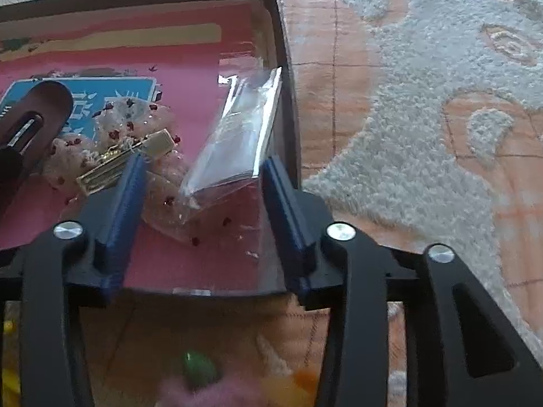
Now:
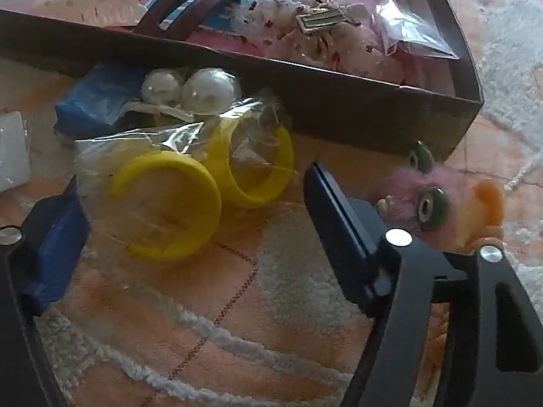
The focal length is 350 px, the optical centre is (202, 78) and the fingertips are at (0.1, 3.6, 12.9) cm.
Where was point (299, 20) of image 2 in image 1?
[79, 183]
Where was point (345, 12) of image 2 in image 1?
[141, 151]
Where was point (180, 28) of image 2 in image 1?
[1, 191]
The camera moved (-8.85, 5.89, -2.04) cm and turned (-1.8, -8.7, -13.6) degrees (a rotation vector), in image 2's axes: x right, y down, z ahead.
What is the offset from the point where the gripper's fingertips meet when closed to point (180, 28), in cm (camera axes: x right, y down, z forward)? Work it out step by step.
Match in image 1: (1, 191)
Lens distortion: too large to triangulate
Depth: about 19.1 cm
Right of the camera = (x - centre x) * depth / focal length = (180 - 202) * 19.1 / 350 = -1.2 cm
Down from the camera = (y - centre y) * depth / focal length = (28 - 78) * 19.1 / 350 = -2.7 cm
Offset = (right, down, depth) - fingertips = (-1.2, -2.7, 19.1) - (0.1, 3.6, 12.9) = (-1.3, -6.3, 6.2) cm
Between the fingers? no
